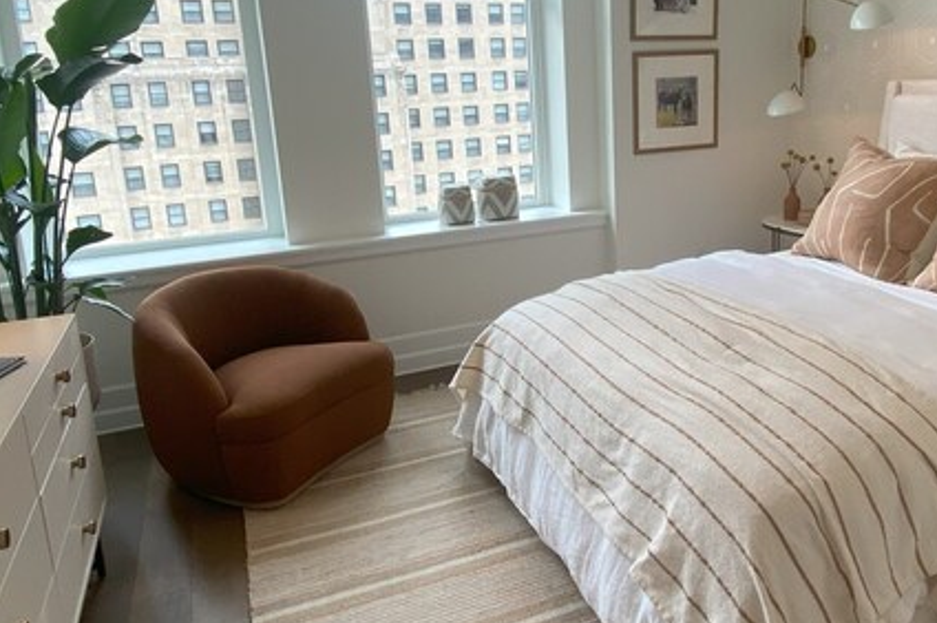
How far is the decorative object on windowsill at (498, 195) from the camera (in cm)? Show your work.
Edge pixels: (498, 176), (498, 222)
Real span ≈ 23.3 cm
Span in the image = 222 - 176 = 46 px
Focal length ≈ 720 px
Depth = focal length × real span / span in the image = 720 × 23.3 / 46 = 364.7 cm
